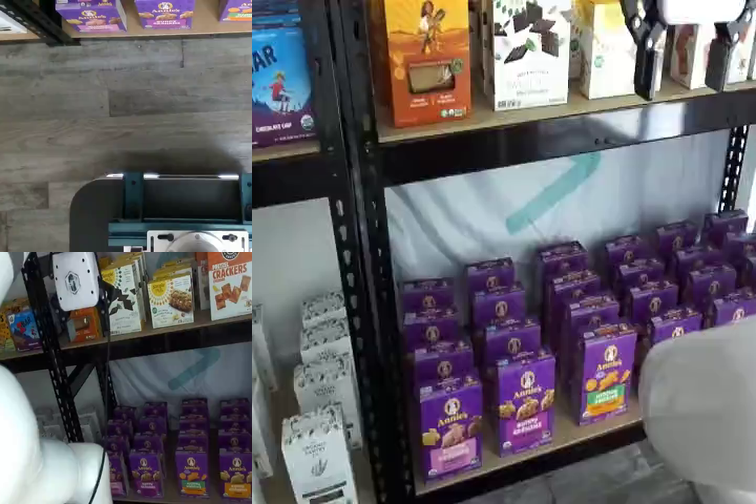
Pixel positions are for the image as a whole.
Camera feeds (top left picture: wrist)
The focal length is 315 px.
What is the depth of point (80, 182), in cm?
99.4
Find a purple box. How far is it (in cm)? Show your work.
Pixel: (92, 15)
Endpoints: (62, 16), (120, 16)
Apparent size = 120 - 62 = 58 px
Actual size: about 14.0 cm
Depth = focal length * actual size / apparent size = 315 * 14.0 / 58 = 76.0 cm
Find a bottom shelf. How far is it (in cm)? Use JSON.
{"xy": [205, 27], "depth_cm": 92.1}
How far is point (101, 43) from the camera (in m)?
1.00
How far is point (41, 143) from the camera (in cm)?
99.8
